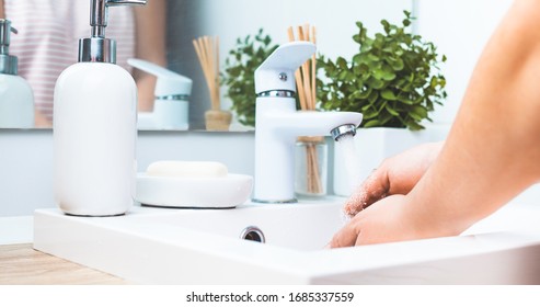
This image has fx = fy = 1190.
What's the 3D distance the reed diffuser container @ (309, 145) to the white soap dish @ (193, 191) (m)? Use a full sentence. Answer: The reed diffuser container @ (309, 145) and the white soap dish @ (193, 191) are 0.28 m apart.
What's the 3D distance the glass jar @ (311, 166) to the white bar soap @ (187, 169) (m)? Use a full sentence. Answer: The glass jar @ (311, 166) and the white bar soap @ (187, 169) are 0.27 m apart.
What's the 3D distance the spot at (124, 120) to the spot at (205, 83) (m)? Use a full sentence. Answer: The spot at (124, 120) and the spot at (205, 83) are 0.32 m apart.
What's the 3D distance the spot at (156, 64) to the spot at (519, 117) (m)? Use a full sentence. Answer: The spot at (156, 64) and the spot at (519, 117) are 0.61 m apart.
